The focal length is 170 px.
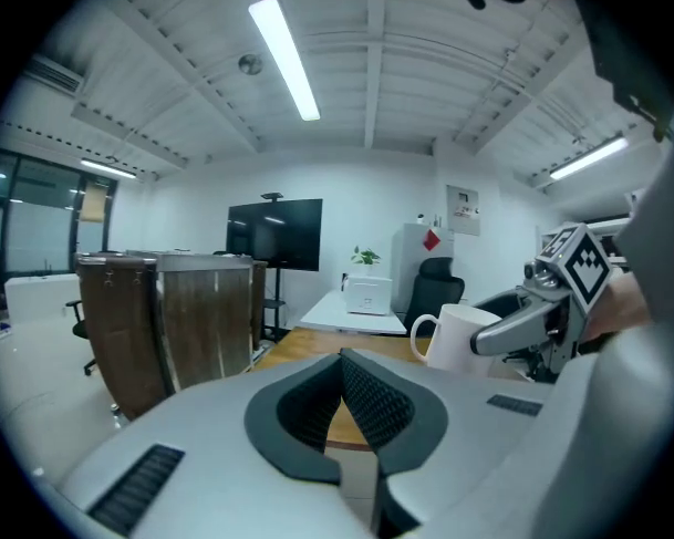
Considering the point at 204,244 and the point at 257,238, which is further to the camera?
the point at 204,244

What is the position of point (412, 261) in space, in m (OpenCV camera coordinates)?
(0.681, -0.071, 1.433)

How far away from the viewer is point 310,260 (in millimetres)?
1581

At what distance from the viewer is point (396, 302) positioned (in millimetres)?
1476

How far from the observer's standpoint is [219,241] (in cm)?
230.4

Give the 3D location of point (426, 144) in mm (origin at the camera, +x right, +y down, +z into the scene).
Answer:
(1282, -1806, 1899)

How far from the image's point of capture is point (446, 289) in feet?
3.480

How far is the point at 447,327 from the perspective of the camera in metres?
0.156

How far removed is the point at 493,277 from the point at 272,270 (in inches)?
114.04

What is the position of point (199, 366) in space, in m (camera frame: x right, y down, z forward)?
(-0.787, 0.556, 0.716)

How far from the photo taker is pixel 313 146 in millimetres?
2086

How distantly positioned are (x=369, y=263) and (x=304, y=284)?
1.111 metres

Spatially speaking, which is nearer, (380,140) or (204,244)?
(380,140)

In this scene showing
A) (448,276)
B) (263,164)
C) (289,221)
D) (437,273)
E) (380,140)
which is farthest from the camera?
(263,164)

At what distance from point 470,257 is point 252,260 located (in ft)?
7.619

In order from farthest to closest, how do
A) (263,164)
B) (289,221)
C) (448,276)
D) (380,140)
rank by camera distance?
(263,164) > (380,140) > (289,221) > (448,276)

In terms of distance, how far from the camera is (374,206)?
201.7 cm

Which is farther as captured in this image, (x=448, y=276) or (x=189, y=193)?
(x=189, y=193)

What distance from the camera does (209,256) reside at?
81.0 cm

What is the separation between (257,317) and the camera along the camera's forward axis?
1.419 meters

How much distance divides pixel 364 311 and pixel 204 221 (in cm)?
292.7

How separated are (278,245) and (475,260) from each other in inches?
89.99

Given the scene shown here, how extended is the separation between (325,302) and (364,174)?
1728 millimetres
